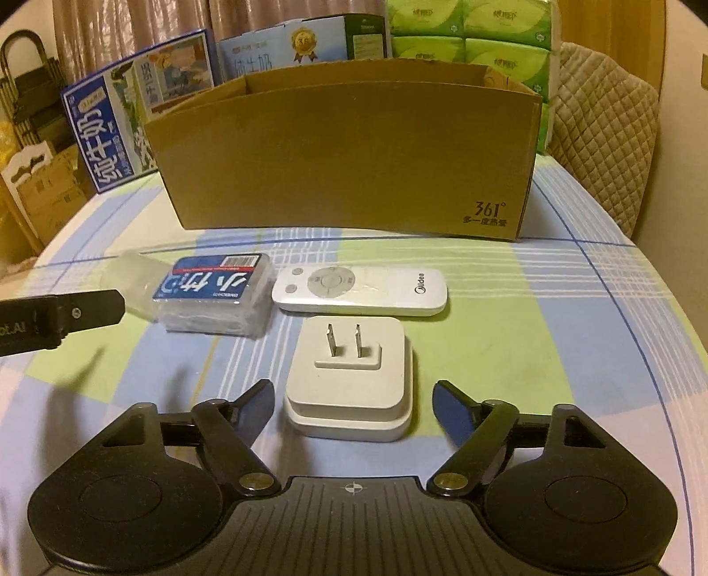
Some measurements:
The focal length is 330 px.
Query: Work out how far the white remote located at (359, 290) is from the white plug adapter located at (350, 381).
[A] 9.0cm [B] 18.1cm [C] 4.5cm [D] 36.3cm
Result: A
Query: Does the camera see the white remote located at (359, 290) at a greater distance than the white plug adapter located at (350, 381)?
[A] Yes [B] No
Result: A
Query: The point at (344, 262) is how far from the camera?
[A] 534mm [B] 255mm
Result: B
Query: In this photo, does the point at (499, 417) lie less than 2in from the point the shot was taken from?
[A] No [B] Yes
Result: A
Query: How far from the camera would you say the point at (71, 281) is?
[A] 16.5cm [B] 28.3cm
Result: B
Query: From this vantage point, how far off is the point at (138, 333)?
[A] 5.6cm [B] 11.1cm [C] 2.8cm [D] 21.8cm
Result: D
